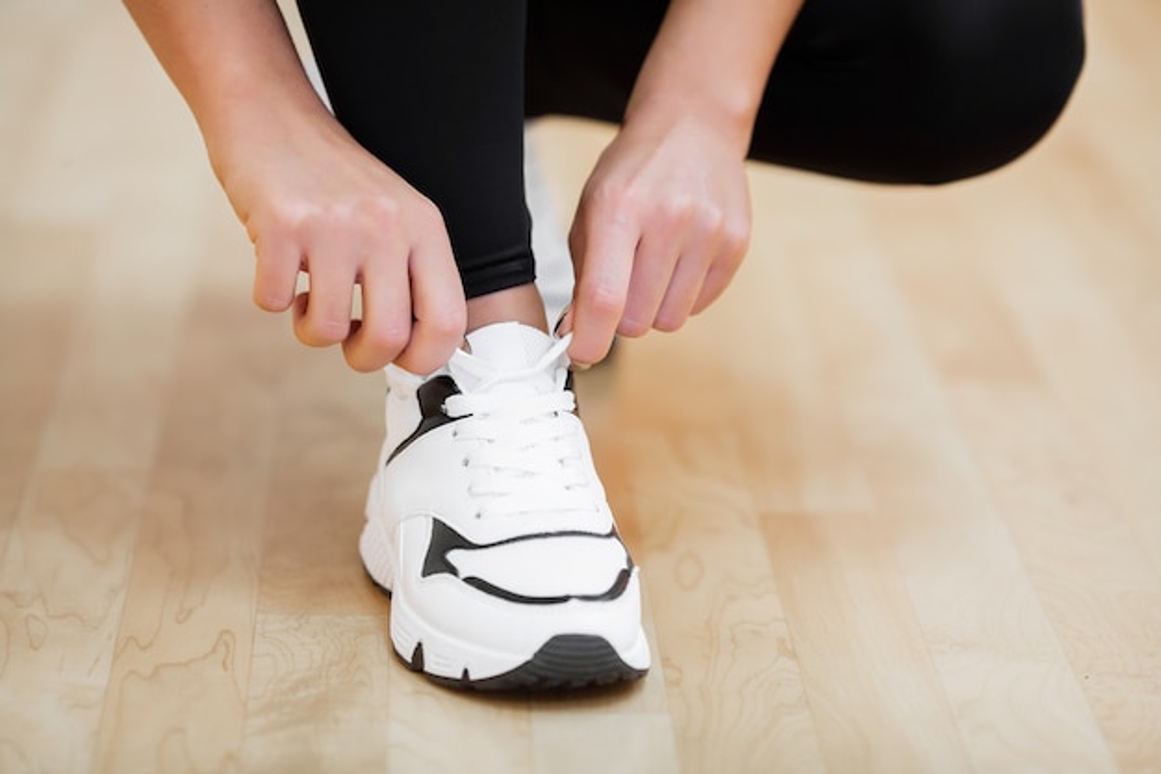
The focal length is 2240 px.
How far off is the white sneaker at pixel <501, 528> from whoever took this picture? In millimeters, please. Digits only.
933

Say the depth of the spot at pixel <49, 281>. In millimeters, please. Digits only.
1240

What's the z-distance of the spot at pixel <1154, 427> from the camera? In millimeters, please. Digits only.
1170

